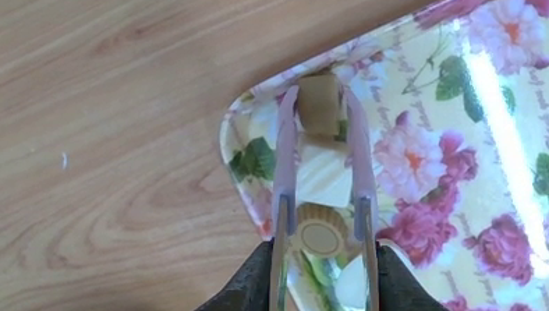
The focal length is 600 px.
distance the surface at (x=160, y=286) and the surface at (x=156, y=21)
11.6 centimetres.
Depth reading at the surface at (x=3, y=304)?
28.2 centimetres.
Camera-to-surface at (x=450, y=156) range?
25.1 centimetres.
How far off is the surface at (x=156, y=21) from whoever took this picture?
24.8 centimetres.
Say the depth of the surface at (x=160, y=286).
27.7 centimetres.
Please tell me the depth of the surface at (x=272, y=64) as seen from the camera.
25.0 centimetres.
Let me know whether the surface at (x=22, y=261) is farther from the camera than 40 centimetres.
No.
